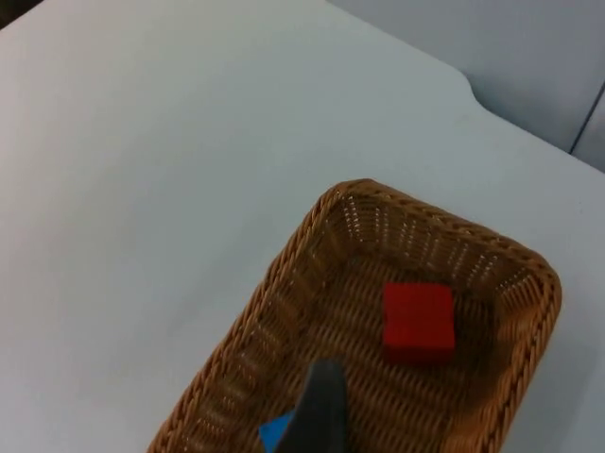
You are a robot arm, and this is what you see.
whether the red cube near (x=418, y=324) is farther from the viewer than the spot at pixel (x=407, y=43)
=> No.
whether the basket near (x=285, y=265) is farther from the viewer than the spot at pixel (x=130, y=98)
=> No.
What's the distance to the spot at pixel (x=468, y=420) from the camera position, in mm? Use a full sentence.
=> The spot at pixel (x=468, y=420) appears at a camera distance of 408 millimeters.
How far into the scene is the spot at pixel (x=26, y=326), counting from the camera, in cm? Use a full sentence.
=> In camera coordinates, the spot at pixel (x=26, y=326) has a depth of 50.8 centimeters.
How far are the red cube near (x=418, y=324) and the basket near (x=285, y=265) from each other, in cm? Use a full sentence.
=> The real-world distance between the red cube near (x=418, y=324) and the basket near (x=285, y=265) is approximately 10.8 centimeters.
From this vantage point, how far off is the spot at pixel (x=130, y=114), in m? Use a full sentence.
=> The spot at pixel (x=130, y=114) is at a depth of 0.618 meters.
